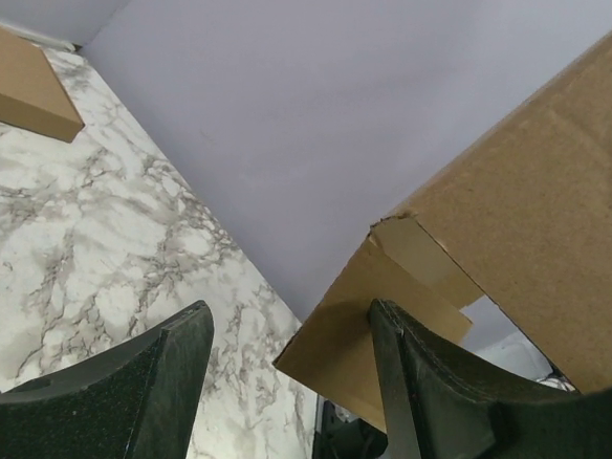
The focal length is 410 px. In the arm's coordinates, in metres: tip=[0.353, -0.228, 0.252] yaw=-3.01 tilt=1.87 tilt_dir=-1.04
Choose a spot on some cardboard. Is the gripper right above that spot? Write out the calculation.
Cardboard: at (566, 173)
Spot straight below the gripper: (291, 308)
Error right in the image ≈ 0.007 m
Error up in the image ≈ -0.020 m, ignoring height (the point only appears above the landing spot because of the viewpoint)
Image right, in the arm's axes = (cos(yaw), sin(yaw)) = (cos(-3.01), sin(-3.01)) = (-0.991, -0.131)
Image up, in the arm's axes = (-sin(yaw), cos(yaw)) = (0.131, -0.991)
Move = error right × image right + error up × image up = 0.007 × (-0.991, -0.131) + (-0.020) × (0.131, -0.991) = (-0.010, 0.019) m
Target = tip + move = (0.353, -0.228) + (-0.010, 0.019) = (0.343, -0.209) m
Length of the move = √((-0.010)² + 0.019²) = 0.021 m
Lined up (within 0.02 m)? 0.021 ≥ 0.02, so no
